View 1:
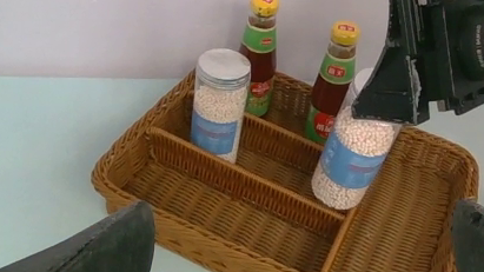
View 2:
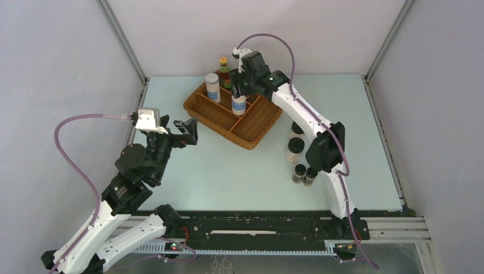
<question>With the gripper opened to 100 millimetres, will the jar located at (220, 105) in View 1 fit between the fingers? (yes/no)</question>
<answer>Yes</answer>
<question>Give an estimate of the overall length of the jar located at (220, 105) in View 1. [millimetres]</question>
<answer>Around 122 millimetres</answer>
